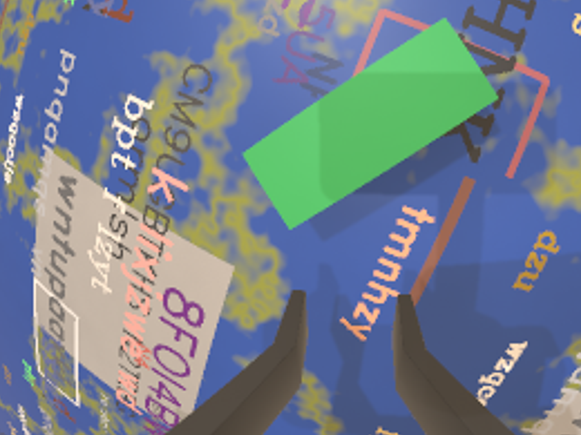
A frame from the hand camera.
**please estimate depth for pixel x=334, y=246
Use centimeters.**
14.5 centimeters

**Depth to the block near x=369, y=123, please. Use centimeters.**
10.8 centimeters

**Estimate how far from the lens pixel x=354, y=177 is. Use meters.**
0.114 meters

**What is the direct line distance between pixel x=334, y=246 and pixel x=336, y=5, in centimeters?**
8.8 centimeters

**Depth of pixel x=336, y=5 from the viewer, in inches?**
4.8 inches

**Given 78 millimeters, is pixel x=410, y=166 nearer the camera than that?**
No

